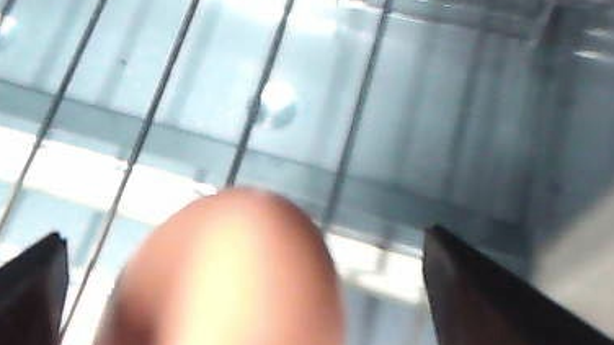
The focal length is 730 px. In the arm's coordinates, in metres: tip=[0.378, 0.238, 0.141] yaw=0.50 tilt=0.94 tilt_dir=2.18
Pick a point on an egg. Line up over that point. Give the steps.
Egg: at (216, 340)
Where the gripper would land: (250, 253)
Gap right in the image ≈ -0.004 m
Gap up in the image ≈ -0.015 m
Image right, in the arm's axes = (cos(yaw), sin(yaw)) = (cos(0.50), sin(0.50)) = (0.878, 0.479)
Image up, in the arm's axes = (-sin(yaw), cos(yaw)) = (-0.479, 0.878)
Move = gap right * image right + gap up * image up = -0.004 * (0.878, 0.479) + (-0.015) * (-0.479, 0.878) = (0.004, -0.015) m
New position = tip + move = (0.378, 0.238) + (0.004, -0.015) = (0.382, 0.223) m
Length of the move = sqrt(0.004^2 + (-0.015)^2) = 0.016 m
Lined up to begin with (within 0.02 m)? 0.016 < 0.02, so yes
